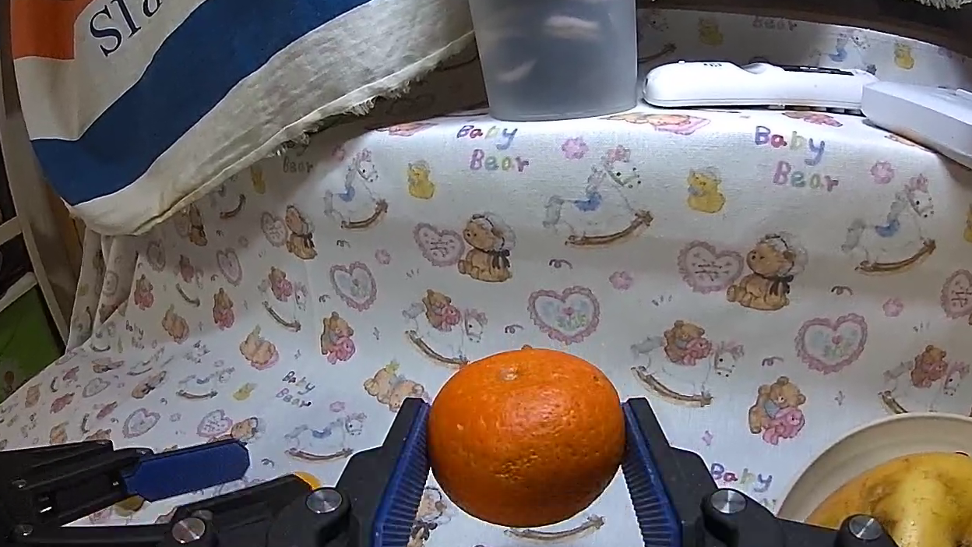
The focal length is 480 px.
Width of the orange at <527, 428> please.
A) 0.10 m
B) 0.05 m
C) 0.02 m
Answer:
B)
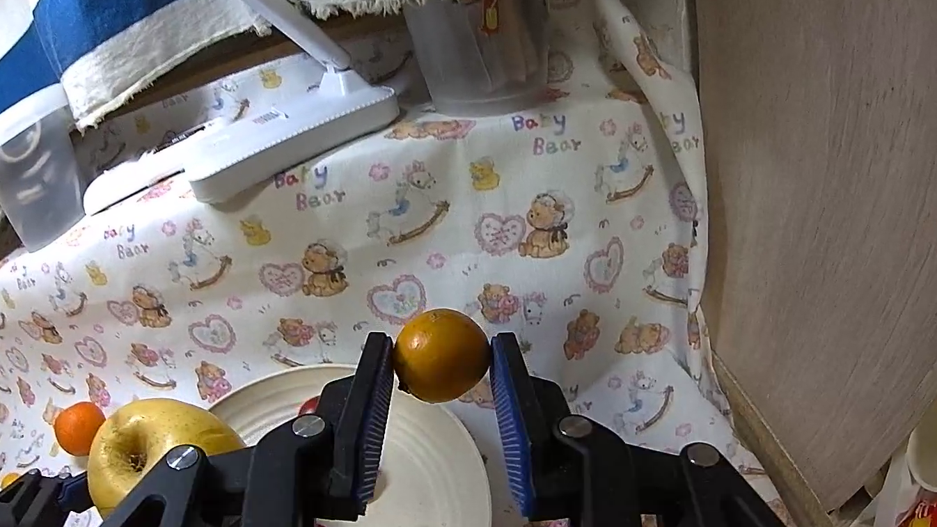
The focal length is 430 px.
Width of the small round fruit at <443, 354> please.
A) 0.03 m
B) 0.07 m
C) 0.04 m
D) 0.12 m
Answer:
A)
